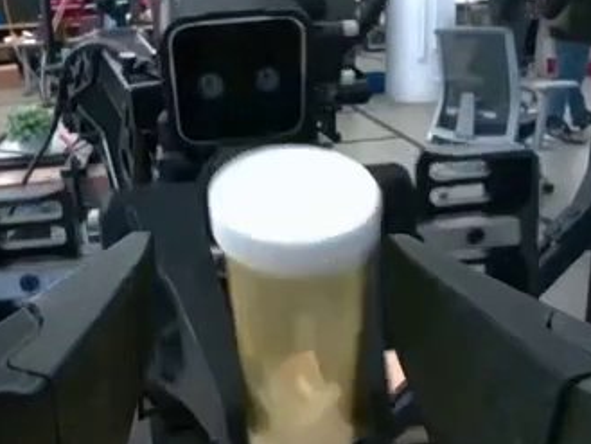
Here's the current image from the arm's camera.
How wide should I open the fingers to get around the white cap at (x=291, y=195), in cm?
2.9 cm

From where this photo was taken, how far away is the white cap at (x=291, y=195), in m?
0.102 m

